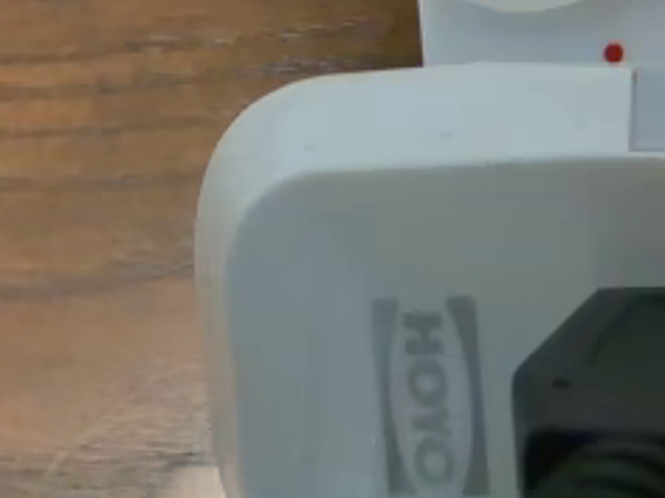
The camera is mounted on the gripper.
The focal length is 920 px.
The camera is separated from the spot at pixel (460, 434) by 7cm.
The depth at the spot at pixel (97, 164) is 15cm.
From where the picture was taken, the spot at pixel (556, 254) is about 6cm away.
The spot at pixel (4, 496) and the spot at pixel (97, 164) are 6cm apart.
The spot at pixel (584, 291) sits 6cm from the camera.
Of the spot at pixel (570, 77) and the spot at pixel (119, 341), the one in front from the camera's view is the spot at pixel (570, 77).
The straight-line distance between the spot at pixel (119, 341) and the spot at pixel (556, 254) is 10cm.
